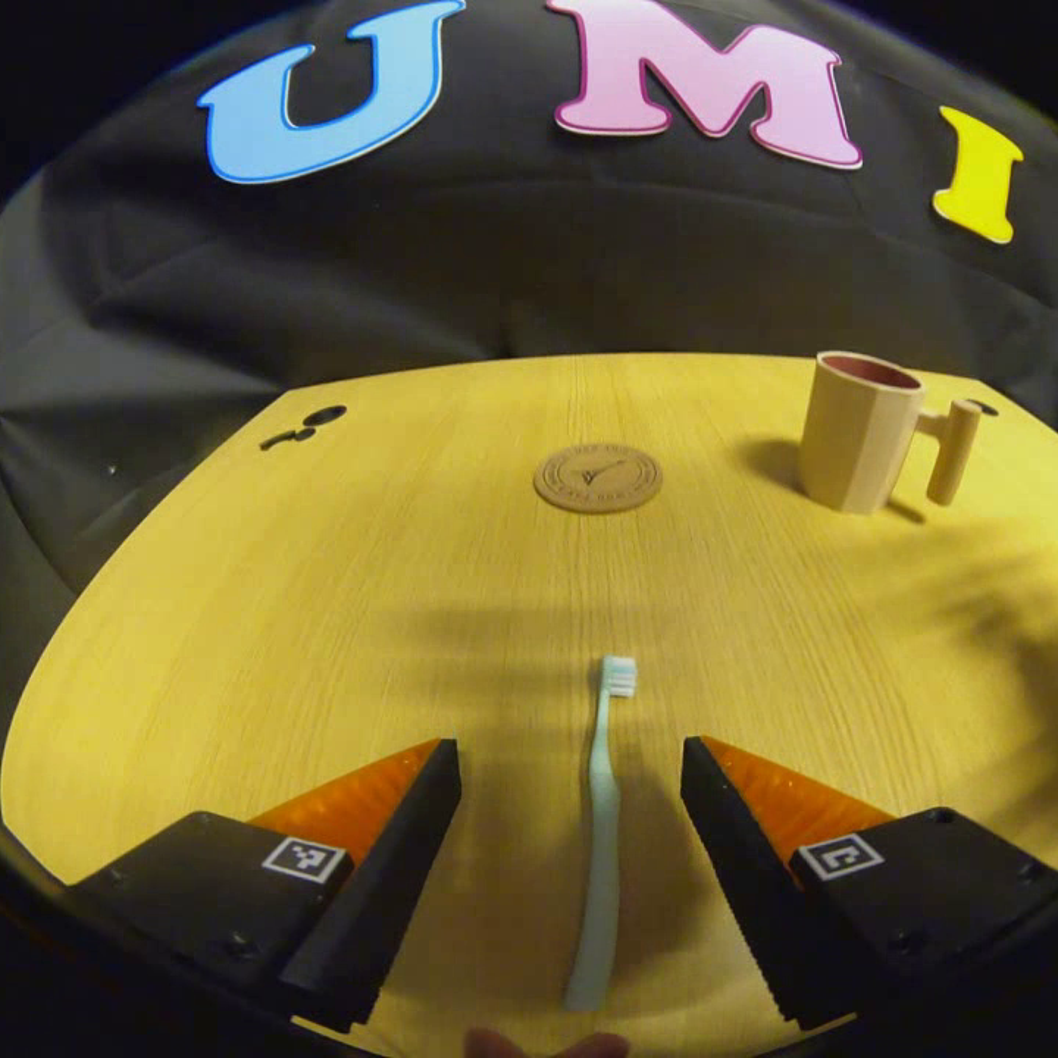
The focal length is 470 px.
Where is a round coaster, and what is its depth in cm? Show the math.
Location: (600, 479)
Edge pixels: (534, 478), (660, 478)
Span in pixels = 660 - 534 = 126 px
Physical span ~ 9.0 cm
Distance from the camera = focal length * physical span / span in pixels = 470 * 9.0 / 126 = 33.6 cm
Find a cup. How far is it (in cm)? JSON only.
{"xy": [867, 413], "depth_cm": 22.9}
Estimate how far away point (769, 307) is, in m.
0.47
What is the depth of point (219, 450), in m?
0.44
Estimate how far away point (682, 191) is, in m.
0.35
